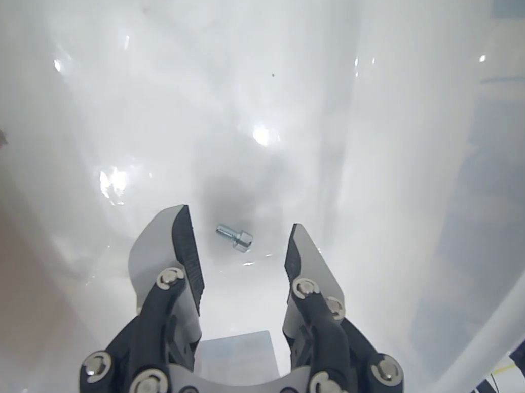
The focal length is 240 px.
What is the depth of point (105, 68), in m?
0.100
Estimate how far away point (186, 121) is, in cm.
11.6
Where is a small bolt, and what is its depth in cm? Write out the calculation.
Position in the image: (234, 238)
Opposite edges: (216, 229), (250, 245)
Size in pixels = √((250 − 216)² + (245 − 229)²) = 38 px
True size ≈ 2.4 cm
Depth = focal length × true size ÷ size in pixels = 240 × 2.4 ÷ 38 = 15.2 cm
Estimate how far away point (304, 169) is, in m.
0.135
